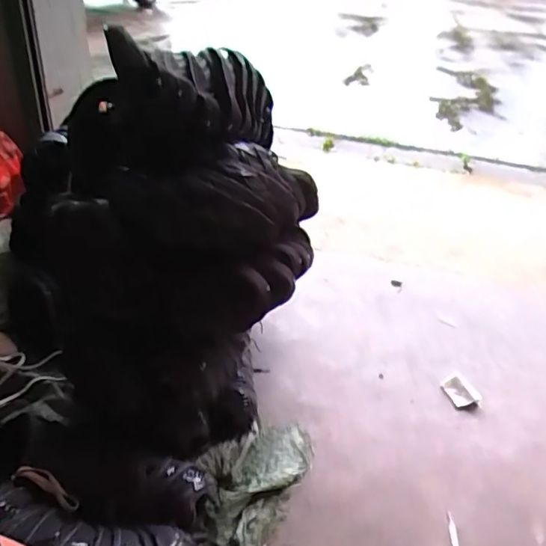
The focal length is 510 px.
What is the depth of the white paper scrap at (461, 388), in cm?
130.4
